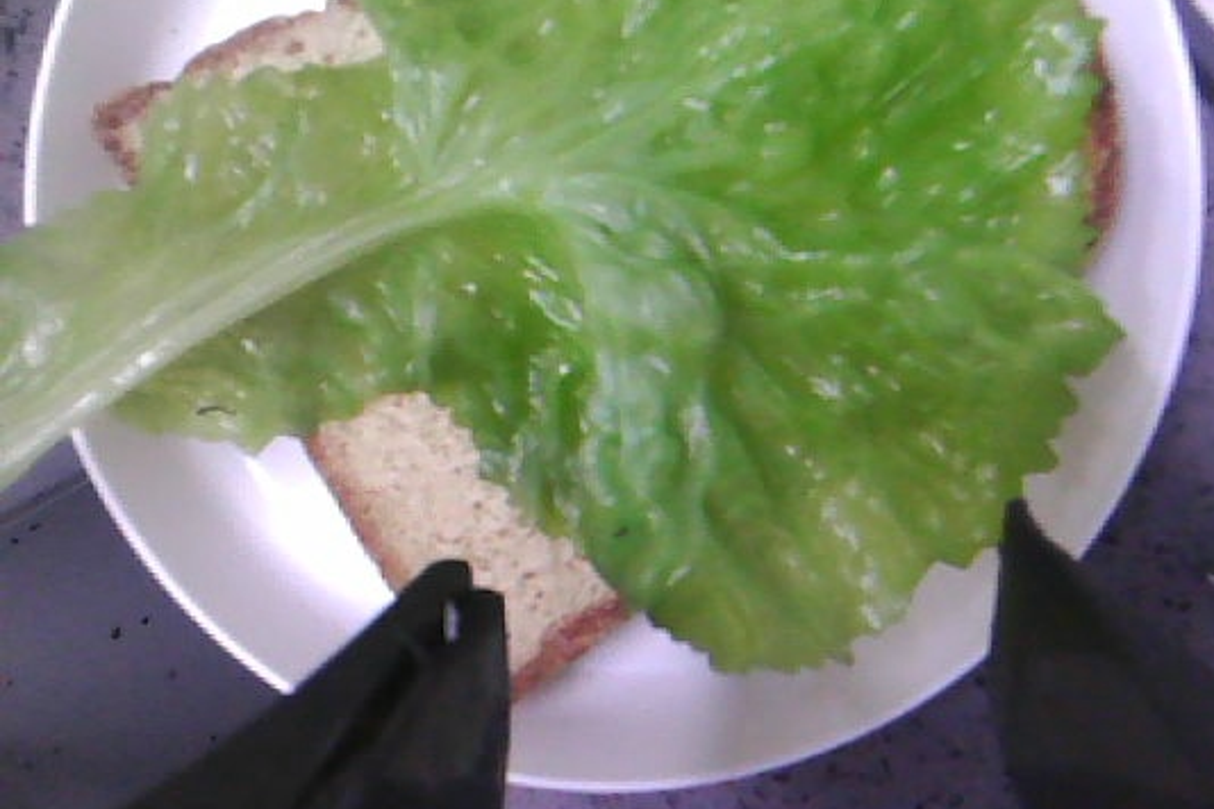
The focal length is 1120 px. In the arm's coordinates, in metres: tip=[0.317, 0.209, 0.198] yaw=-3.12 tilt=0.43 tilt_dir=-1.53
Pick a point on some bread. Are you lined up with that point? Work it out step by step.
Bread: at (396, 466)
Going straight down, the gripper lands at: (749, 588)
Gap right in the image ≈ -0.056 m
Gap up in the image ≈ 0.015 m
Image right, in the arm's axes = (cos(yaw), sin(yaw)) = (cos(-3.12), sin(-3.12)) = (-1.000, -0.022)
Image up, in the arm's axes = (-sin(yaw), cos(yaw)) = (0.022, -1.000)
Move = gap right × image right + gap up × image up = -0.056 × (-1.000, -0.022) + 0.015 × (0.022, -1.000) = (0.056, -0.014) m
New position = tip + move = (0.317, 0.209) + (0.056, -0.014) = (0.373, 0.195) m
Length of the move = √(0.056² + (-0.014)²) = 0.058 m
Lined up (within 0.02 m)? 0.058 ≥ 0.02, so no
